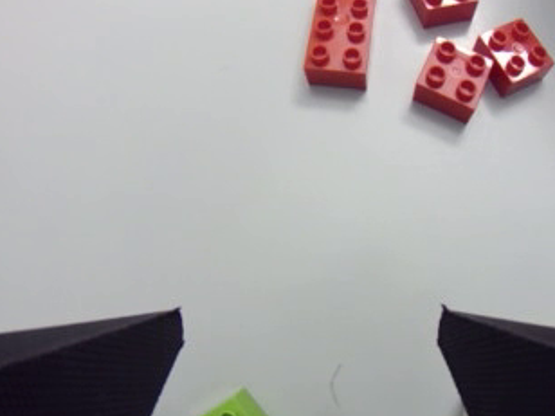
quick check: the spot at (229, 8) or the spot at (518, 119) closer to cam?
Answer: The spot at (518, 119).
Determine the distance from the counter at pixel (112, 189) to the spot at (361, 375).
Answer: Roughly 17.1 centimetres.
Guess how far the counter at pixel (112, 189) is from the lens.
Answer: Roughly 22.8 centimetres.
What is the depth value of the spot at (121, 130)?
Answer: Roughly 23.3 centimetres.
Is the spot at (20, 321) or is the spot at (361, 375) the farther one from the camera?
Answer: The spot at (20, 321).
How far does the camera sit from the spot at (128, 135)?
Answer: Roughly 23.1 centimetres.
